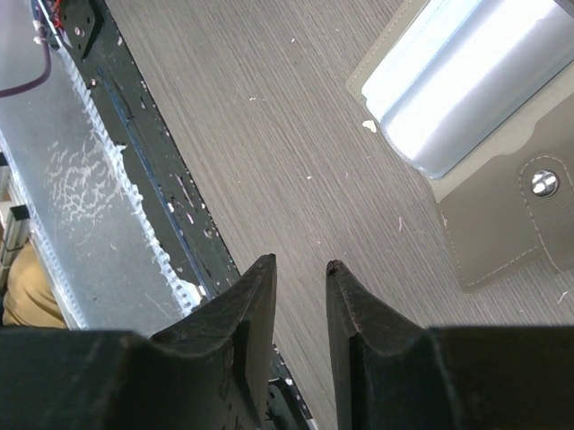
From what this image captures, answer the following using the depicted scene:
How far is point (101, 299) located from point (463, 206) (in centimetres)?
58.6

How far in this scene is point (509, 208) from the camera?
0.160 metres

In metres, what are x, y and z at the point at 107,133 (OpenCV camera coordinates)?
(-0.212, -0.097, 0.469)

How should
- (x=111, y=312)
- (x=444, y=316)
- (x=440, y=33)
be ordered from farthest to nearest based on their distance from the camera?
(x=111, y=312) > (x=444, y=316) > (x=440, y=33)

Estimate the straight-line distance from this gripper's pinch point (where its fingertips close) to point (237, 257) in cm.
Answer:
22.3

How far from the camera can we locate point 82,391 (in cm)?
3.2

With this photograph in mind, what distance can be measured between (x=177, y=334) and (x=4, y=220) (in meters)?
0.901

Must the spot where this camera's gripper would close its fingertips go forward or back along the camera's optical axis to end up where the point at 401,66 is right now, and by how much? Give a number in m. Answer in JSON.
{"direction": "forward", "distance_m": 0.060}

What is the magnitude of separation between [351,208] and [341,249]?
0.033 m

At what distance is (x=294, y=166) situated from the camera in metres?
0.292

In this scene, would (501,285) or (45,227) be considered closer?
(501,285)

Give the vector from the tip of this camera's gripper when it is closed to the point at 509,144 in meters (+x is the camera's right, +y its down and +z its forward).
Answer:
(0.103, -0.054, 0.033)

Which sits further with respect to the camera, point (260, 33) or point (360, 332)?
point (260, 33)

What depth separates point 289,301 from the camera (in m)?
0.332

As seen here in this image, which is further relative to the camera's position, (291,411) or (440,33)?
(291,411)

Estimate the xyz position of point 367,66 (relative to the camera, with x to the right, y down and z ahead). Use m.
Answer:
(0.048, -0.088, 0.228)

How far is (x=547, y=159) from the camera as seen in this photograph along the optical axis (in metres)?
0.128

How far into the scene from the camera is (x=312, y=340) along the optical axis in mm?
324

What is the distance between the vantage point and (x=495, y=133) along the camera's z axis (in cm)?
19.3

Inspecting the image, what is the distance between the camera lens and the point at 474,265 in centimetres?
16.8

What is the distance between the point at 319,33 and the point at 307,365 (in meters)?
0.263

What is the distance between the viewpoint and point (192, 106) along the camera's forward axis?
14.03 inches

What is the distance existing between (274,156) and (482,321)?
184 mm

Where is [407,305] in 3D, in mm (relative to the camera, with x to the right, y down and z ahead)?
(81, 60, 254)

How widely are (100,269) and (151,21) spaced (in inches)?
14.57

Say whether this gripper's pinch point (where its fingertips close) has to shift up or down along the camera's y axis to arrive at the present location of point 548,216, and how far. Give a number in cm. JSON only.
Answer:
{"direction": "up", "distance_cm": 1.9}

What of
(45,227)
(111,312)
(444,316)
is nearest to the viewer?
(444,316)
